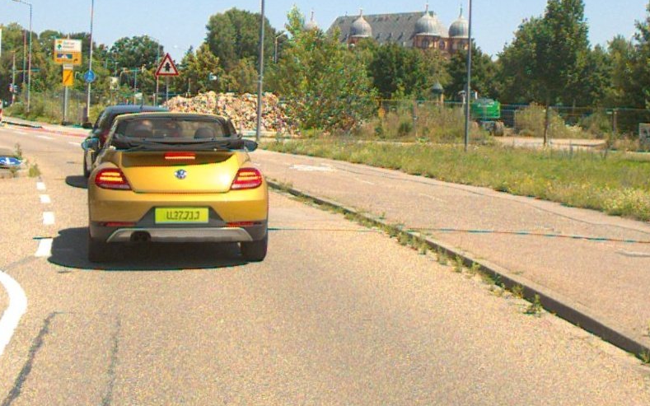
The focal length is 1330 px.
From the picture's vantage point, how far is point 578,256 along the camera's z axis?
13.8m

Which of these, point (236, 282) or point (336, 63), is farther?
point (336, 63)

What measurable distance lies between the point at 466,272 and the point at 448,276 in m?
0.45

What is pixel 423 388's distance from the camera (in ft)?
24.6

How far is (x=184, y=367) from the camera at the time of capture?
8.16 metres

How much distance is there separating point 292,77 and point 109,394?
62.0 meters

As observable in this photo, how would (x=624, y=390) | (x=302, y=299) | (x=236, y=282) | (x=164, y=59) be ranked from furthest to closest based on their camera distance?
(x=164, y=59)
(x=236, y=282)
(x=302, y=299)
(x=624, y=390)

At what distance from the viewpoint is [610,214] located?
64.1ft

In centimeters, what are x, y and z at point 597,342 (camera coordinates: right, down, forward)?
(183, 89, 913)

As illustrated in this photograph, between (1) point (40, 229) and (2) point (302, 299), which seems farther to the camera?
(1) point (40, 229)

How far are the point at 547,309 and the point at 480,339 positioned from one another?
1.54 meters

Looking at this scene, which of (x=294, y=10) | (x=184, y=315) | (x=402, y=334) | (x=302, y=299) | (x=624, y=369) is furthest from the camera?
(x=294, y=10)

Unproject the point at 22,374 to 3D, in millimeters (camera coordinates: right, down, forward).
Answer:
(-1744, 941, 7699)

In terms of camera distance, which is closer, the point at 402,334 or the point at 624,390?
the point at 624,390

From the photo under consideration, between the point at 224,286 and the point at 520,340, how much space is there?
3523 millimetres

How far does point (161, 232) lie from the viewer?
12.1 m

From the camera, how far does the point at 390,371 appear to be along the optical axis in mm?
7970

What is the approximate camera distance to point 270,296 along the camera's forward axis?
36.0 ft

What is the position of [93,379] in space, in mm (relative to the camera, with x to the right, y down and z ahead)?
(-1326, 958, 7656)

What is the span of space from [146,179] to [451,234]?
5.04 metres

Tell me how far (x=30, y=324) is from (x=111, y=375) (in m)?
1.94

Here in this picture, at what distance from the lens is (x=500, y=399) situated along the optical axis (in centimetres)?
730

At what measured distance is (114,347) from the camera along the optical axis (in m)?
8.71
